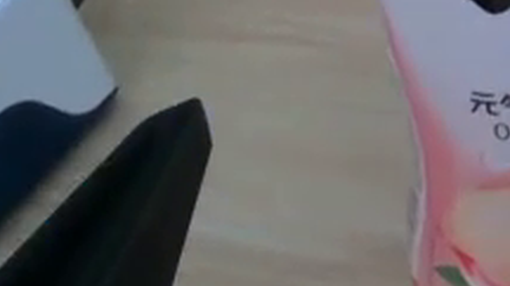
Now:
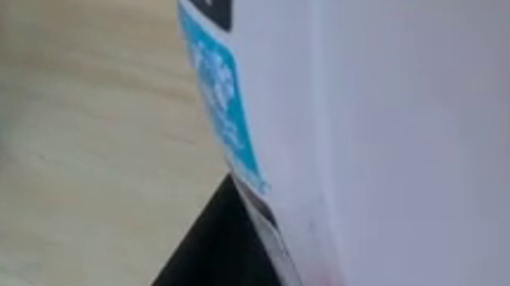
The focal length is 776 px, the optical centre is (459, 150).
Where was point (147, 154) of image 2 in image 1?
[255, 91]
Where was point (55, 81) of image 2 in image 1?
[166, 42]
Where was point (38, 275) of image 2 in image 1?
hidden
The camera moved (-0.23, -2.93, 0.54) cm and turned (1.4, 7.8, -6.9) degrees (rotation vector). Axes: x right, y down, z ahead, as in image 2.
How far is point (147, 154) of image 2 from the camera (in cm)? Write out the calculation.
Match in image 1: (255, 91)
Lens distortion: small
Corrected for the turn = (255, 91) rotated by (-1.4, -7.8, 6.9) degrees = (146, 76)
Disparity in y = 76 - 154 = -78 px
Pixels from centre = 76 - 150 = -74 px
Depth = (focal length × move down - pixels from centre × move ahead) / disparity = (776 × (-2.93) - (-74) × 0.54) / (-78) = (-2273.68 - (-39.96)) / (-78) = -2233.72 / (-78) = 28.6 cm
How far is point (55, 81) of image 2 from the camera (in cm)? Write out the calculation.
Match in image 1: (166, 42)
Lens distortion: small
Corrected for the turn = (166, 42) rotated by (-1.4, -7.8, 6.9) degrees = (55, 12)
Disparity in y = 12 - 81 = -69 px
Pixels from centre = 12 - 150 = -138 px
Depth = (focal length × move down - pixels from centre × move ahead) / disparity = (776 × (-2.93) - (-138) × 0.54) / (-69) = (-2273.68 - (-74.52)) / (-69) = -2199.16 / (-69) = 31.9 cm
